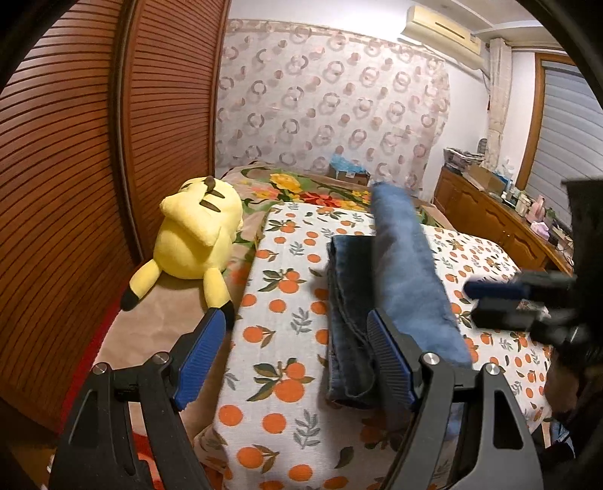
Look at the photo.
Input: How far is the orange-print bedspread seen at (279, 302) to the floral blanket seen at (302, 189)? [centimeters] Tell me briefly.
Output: Roughly 110.4 cm in a straight line.
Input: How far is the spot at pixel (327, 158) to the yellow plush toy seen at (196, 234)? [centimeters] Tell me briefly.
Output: Roughly 180.0 cm in a straight line.
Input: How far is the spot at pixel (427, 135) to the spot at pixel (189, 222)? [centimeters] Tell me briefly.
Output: Roughly 222.2 cm in a straight line.
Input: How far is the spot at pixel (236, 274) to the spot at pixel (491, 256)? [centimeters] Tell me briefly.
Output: Roughly 70.0 cm in a straight line.
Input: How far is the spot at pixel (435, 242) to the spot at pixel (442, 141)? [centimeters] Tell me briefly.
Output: Roughly 210.4 cm in a straight line.
